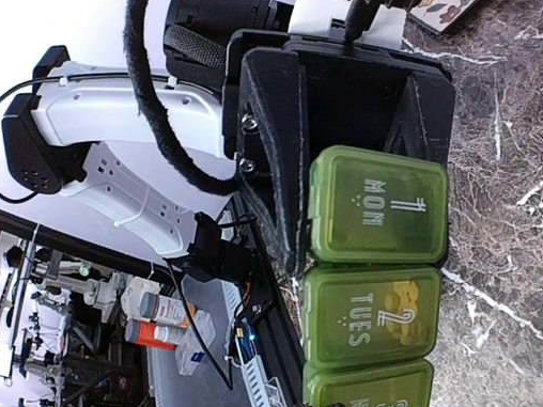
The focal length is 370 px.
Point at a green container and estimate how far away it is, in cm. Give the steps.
Pixel: (376, 204)
Edges: (377, 263), (379, 153)
Apparent size = sqrt((379 - 377)^2 + (263 - 153)^2) = 110 px
Physical size: about 2.9 cm
Distance = focal length * physical size / apparent size = 370 * 2.9 / 110 = 9.8 cm
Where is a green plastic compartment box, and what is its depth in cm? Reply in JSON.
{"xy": [386, 400], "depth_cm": 10.1}
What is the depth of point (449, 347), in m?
0.307
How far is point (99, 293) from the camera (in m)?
1.200
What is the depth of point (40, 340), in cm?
267.7
